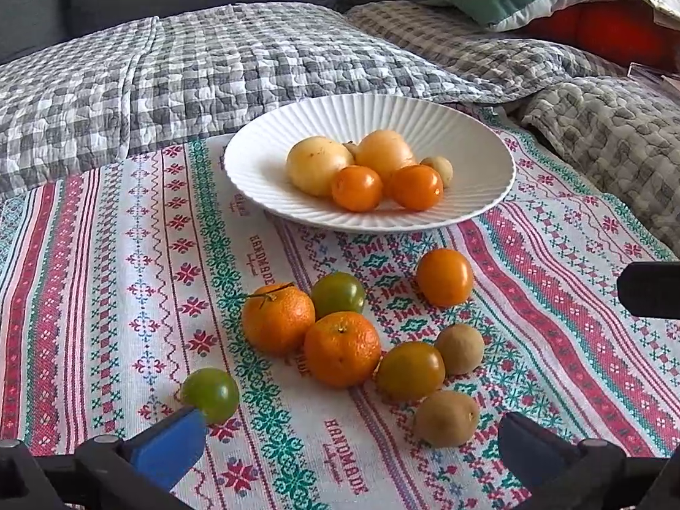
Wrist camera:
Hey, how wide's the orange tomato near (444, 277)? Around 3.4 centimeters
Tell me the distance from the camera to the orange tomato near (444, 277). Around 25.5 centimeters
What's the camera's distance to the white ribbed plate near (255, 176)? Around 30.7 centimeters
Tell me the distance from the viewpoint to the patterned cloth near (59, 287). Around 26.5 centimeters
